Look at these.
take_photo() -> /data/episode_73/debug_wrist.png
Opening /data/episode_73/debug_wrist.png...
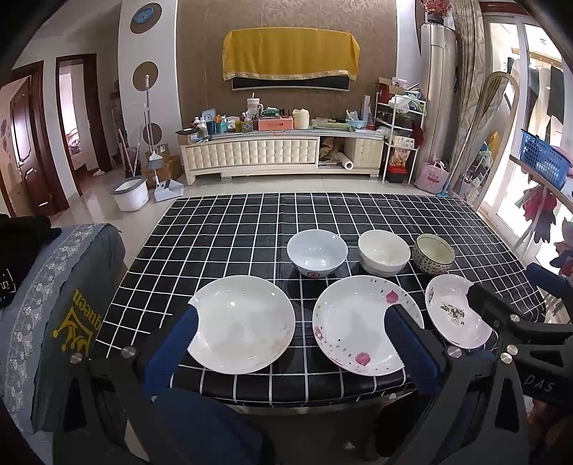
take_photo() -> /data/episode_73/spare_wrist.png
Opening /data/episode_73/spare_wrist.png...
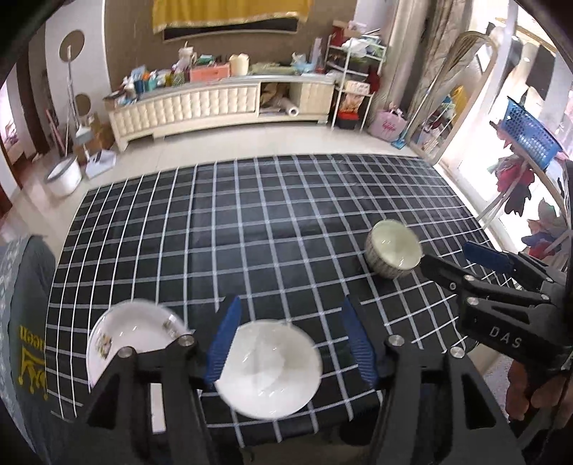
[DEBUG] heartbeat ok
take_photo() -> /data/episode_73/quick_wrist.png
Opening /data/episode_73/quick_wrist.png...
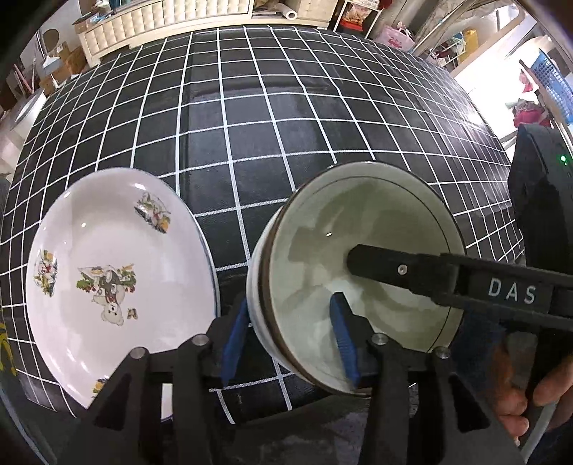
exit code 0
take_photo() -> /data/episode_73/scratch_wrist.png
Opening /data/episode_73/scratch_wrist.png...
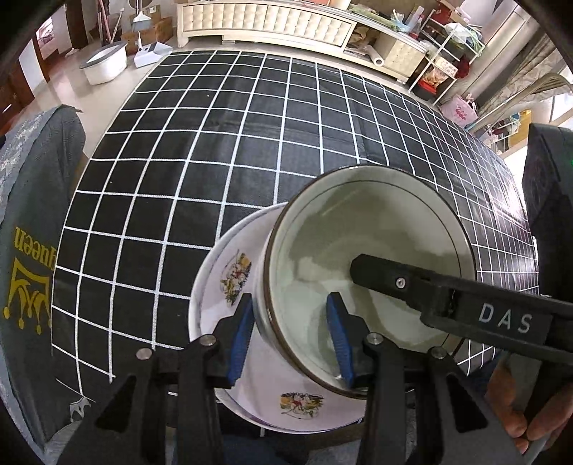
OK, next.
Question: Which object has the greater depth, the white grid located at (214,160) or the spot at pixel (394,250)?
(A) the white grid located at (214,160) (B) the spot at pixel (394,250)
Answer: (A)

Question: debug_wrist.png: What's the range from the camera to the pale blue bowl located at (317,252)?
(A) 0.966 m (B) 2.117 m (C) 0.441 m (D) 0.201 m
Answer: (C)

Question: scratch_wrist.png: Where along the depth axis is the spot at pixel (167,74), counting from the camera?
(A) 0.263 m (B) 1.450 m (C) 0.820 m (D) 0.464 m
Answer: (A)

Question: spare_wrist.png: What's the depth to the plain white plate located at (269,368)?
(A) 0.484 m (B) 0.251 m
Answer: (B)

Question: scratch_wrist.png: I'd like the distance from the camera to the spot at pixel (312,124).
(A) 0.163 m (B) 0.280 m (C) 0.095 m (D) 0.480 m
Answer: (B)

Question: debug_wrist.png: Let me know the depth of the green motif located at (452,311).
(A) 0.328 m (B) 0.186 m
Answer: (A)

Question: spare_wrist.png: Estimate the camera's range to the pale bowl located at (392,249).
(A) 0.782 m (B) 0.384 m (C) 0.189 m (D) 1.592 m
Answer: (B)

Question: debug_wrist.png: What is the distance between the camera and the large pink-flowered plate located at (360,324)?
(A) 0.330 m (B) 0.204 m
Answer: (A)

